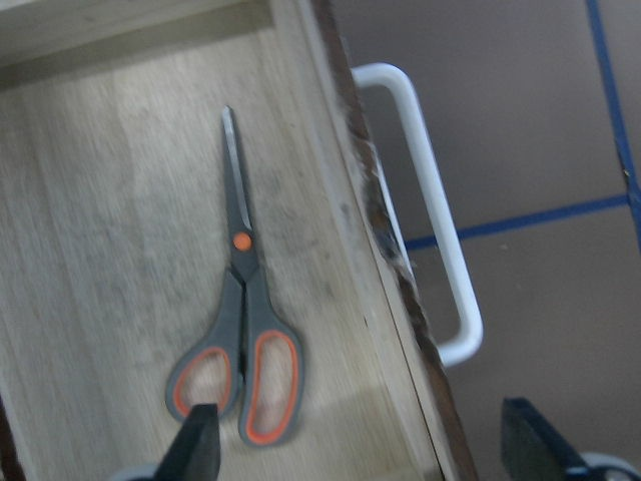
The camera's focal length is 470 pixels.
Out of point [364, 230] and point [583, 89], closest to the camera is point [364, 230].
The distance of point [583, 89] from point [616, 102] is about 0.029 meters.
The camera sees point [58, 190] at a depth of 0.265 meters.
